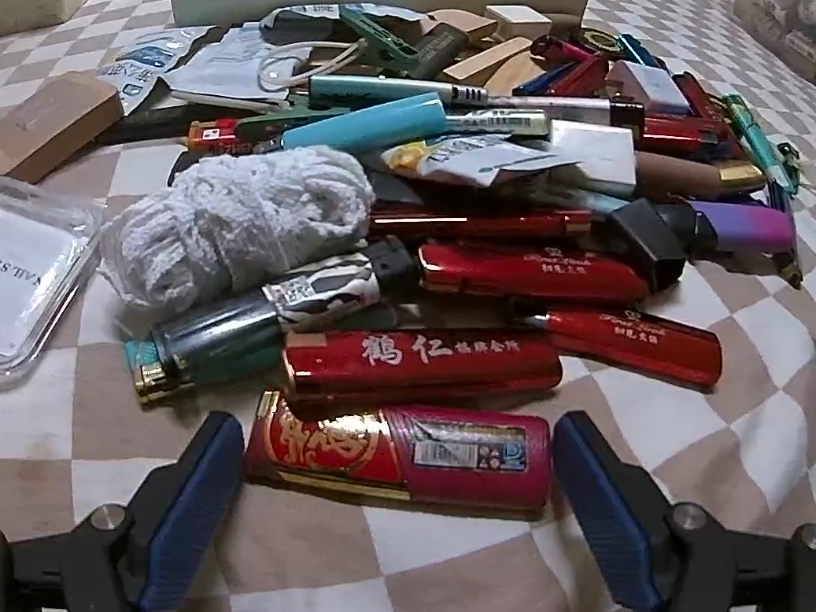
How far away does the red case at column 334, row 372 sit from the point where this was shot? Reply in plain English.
The picture puts the red case at column 334, row 372 at a depth of 4.7 inches.
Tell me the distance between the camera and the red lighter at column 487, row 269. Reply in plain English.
The red lighter at column 487, row 269 appears at a camera distance of 5.8 inches.
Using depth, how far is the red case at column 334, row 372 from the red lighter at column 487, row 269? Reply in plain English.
The distance of the red case at column 334, row 372 from the red lighter at column 487, row 269 is about 2.3 inches.
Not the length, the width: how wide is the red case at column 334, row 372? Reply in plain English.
To fit around the red case at column 334, row 372, the fingers should spread 0.8 inches.
